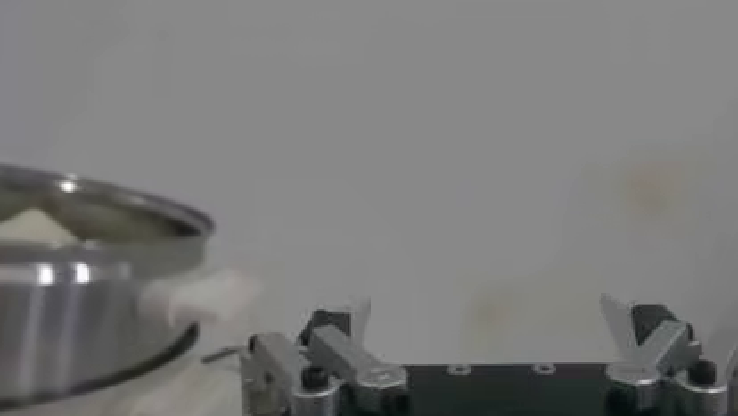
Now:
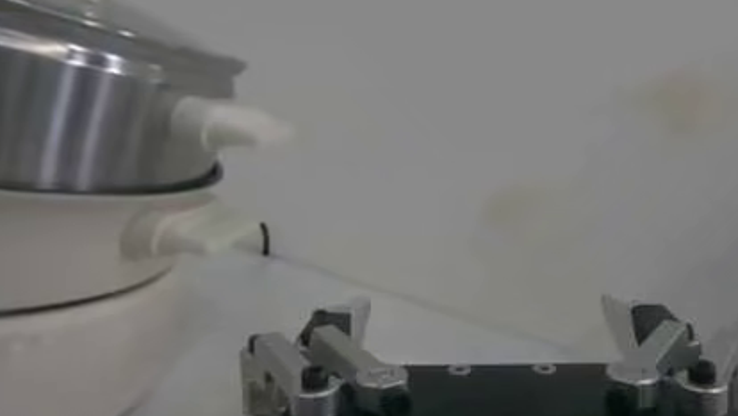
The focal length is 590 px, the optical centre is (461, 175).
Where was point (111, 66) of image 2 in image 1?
[79, 277]
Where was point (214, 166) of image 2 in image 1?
[191, 327]
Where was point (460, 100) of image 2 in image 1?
[436, 202]
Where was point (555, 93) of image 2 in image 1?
[527, 187]
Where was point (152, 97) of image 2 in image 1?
[121, 292]
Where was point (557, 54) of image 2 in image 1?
[524, 149]
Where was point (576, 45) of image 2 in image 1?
[542, 139]
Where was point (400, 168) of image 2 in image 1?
[383, 274]
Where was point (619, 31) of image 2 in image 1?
[581, 121]
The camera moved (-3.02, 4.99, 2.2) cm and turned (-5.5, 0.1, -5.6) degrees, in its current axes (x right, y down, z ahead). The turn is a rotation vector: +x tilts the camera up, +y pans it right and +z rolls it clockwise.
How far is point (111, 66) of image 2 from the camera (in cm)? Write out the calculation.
In image 1: (79, 277)
Lens distortion: small
With the camera's turn undone = (79, 277) rotated by (5.5, -0.1, 5.6) degrees = (76, 182)
Shift in y = 182 - 66 = 116 px
Pixels from centre = 182 - 175 = 7 px
Depth = (focal length * move down - pixels from centre * move ahead) / shift = (590 * 4.99 - 7 * 2.2) / 116 = (2944.1 - 15.4) / 116 = 2928.7 / 116 = 25.2 cm
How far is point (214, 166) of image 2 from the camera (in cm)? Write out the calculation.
In image 1: (191, 327)
Lens distortion: small
With the camera's turn undone = (191, 327) rotated by (5.5, -0.1, 5.6) degrees = (184, 242)
Shift in y = 242 - 166 = 76 px
Pixels from centre = 242 - 175 = 67 px
Depth = (focal length * move down - pixels from centre * move ahead) / shift = (590 * 4.99 - 67 * 2.2) / 76 = (2944.1 - 147.4) / 76 = 2796.7 / 76 = 36.8 cm
